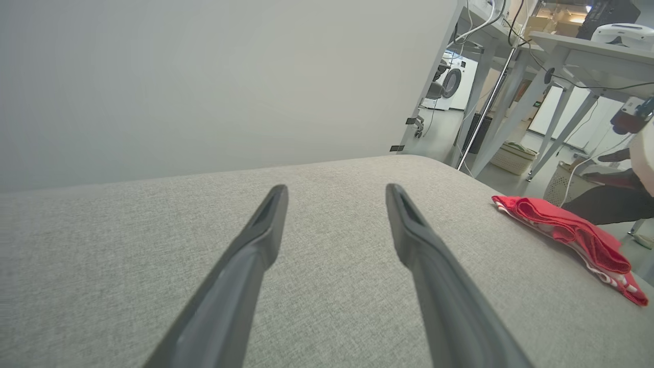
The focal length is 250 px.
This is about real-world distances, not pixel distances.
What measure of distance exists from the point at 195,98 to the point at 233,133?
9.4 centimetres

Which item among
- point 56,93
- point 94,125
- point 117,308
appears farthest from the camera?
point 94,125

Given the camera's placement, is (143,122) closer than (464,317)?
No

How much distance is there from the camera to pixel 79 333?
118 millimetres

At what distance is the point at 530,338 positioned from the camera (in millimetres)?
185

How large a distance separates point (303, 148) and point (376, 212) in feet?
1.191

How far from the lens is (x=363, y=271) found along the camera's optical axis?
0.661ft

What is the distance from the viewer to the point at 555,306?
0.729 ft

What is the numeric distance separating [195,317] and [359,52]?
591 millimetres

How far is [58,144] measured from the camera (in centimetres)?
36.7

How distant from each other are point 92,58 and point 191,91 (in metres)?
0.135

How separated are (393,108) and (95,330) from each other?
70.6 centimetres

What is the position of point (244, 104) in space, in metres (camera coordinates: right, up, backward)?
(-0.160, 0.138, -0.482)

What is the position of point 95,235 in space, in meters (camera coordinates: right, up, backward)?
(-0.169, -0.045, -0.174)

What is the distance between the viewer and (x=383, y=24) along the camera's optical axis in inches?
21.38

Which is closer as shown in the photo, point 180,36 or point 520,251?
point 520,251

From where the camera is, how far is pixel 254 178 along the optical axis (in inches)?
11.97

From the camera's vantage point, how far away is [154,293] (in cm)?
14.6

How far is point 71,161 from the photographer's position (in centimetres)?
38.6

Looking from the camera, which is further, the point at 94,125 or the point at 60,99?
the point at 94,125

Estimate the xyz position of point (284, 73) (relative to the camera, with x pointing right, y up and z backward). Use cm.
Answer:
(-8.3, 20.1, -49.1)

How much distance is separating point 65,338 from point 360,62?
0.603m

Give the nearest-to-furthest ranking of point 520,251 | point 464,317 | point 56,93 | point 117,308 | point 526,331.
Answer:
point 464,317 → point 117,308 → point 526,331 → point 520,251 → point 56,93
